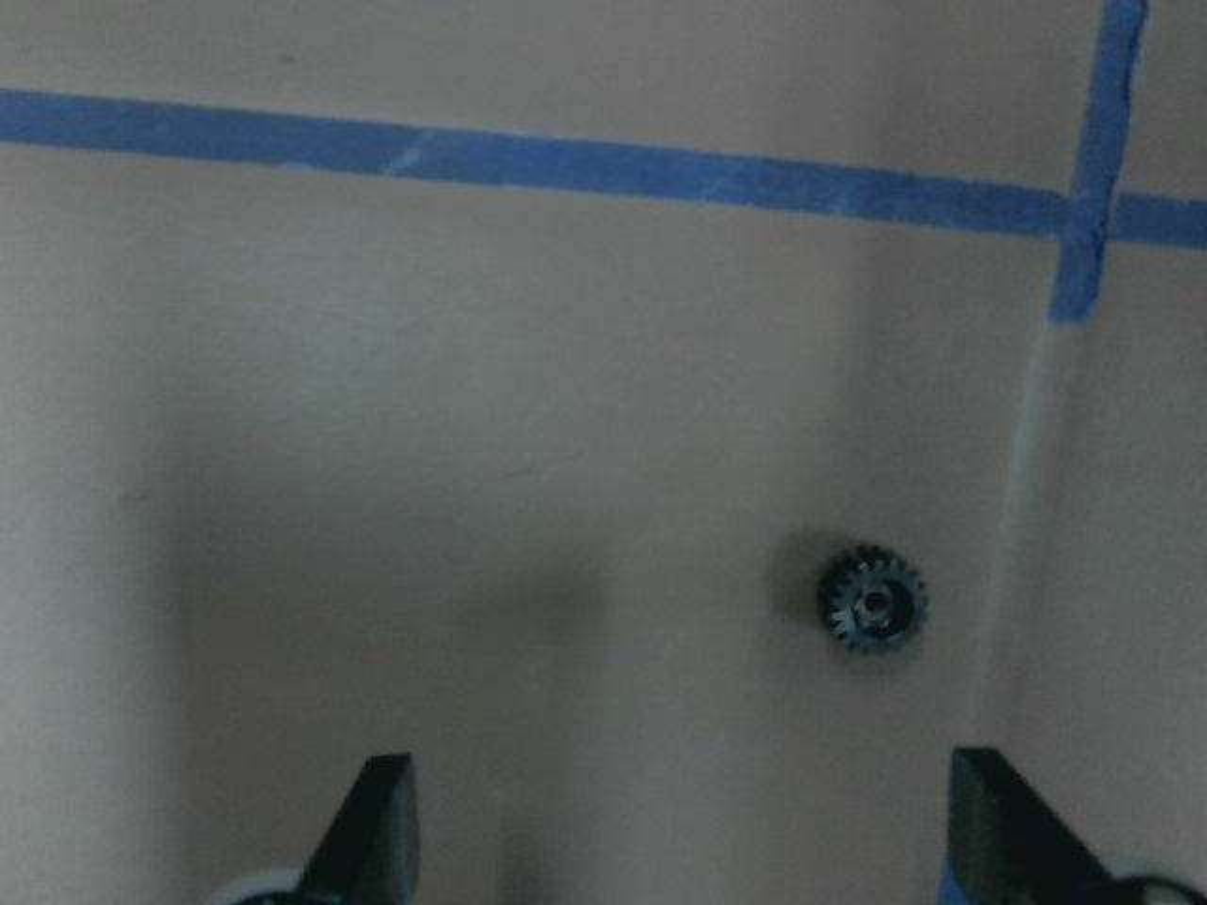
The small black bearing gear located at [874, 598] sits 7.4 inches from the camera.
